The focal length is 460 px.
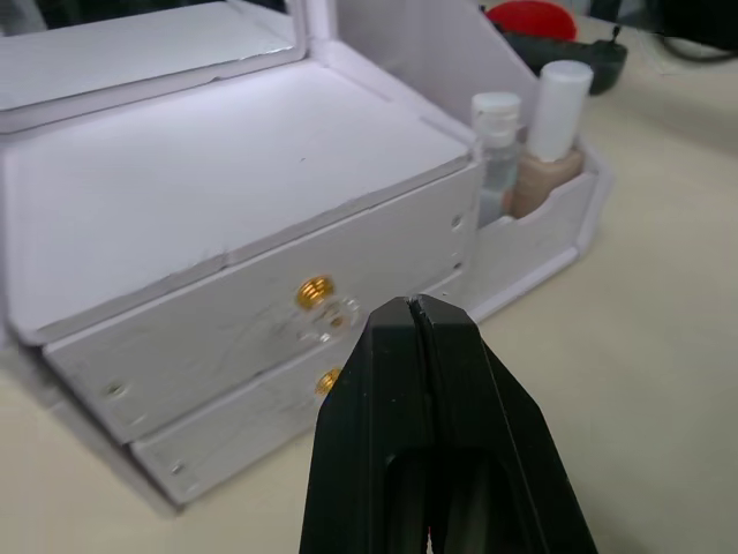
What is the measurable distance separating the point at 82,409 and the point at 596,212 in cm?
27.2

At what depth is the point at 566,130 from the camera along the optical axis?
0.796 feet

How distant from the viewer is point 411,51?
332mm

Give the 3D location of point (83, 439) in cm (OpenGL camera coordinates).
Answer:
(-8.6, -5.0, -13.6)

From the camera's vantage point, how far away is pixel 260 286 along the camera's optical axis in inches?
5.64

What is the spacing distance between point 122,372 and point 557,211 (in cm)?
22.2

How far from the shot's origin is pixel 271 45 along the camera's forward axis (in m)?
0.236

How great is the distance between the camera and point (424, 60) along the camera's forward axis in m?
0.326

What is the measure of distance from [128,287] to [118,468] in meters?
0.070

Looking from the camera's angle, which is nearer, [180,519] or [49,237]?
[49,237]

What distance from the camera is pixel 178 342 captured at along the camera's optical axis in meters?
0.136

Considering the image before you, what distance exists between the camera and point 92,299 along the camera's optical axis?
12.1 centimetres

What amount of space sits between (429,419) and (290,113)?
172mm

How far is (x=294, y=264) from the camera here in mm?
147

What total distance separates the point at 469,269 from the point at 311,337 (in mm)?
94

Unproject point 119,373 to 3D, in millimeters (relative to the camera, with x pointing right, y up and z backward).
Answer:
(-71, -29, -130)

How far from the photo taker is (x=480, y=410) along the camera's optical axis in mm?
62

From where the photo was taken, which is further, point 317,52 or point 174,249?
point 317,52

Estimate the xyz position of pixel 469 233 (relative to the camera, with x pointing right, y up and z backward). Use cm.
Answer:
(4.5, 1.8, -19.6)

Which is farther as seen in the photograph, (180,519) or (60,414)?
(180,519)

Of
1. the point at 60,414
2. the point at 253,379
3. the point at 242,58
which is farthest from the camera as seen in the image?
the point at 242,58

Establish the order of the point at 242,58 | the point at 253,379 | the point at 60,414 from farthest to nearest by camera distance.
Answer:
the point at 242,58 → the point at 253,379 → the point at 60,414

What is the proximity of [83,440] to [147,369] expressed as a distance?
0.098ft
